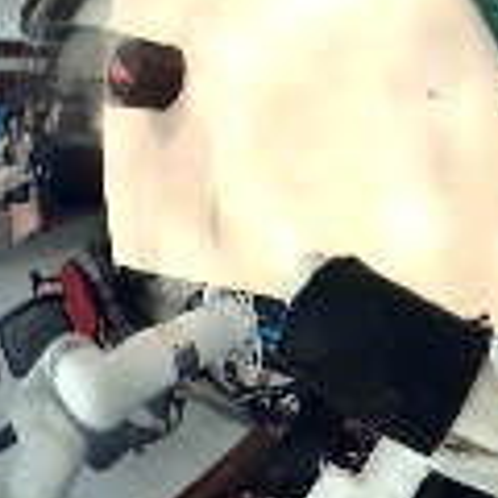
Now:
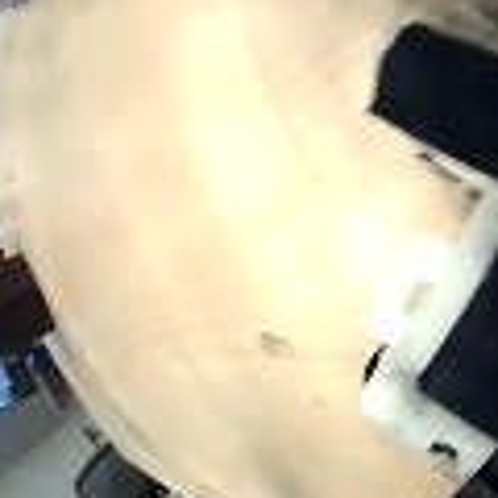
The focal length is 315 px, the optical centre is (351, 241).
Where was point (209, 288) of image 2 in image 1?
[418, 71]
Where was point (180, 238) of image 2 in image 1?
[416, 55]
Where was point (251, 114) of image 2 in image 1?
[462, 36]
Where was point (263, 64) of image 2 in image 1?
[470, 28]
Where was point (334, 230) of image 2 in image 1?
[471, 65]
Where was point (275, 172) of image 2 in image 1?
[462, 49]
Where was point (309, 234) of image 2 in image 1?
[464, 64]
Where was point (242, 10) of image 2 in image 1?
[470, 15]
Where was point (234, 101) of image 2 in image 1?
[459, 31]
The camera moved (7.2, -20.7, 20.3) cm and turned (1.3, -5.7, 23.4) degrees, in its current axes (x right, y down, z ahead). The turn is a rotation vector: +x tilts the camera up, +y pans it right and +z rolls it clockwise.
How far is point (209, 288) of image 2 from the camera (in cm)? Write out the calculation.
Match in image 1: (418, 71)
Lens distortion: too large to triangulate
Depth: about 9.9 cm
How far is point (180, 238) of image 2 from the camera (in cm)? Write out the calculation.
Match in image 1: (416, 55)
Lens distortion: too large to triangulate
Depth: about 9.8 cm
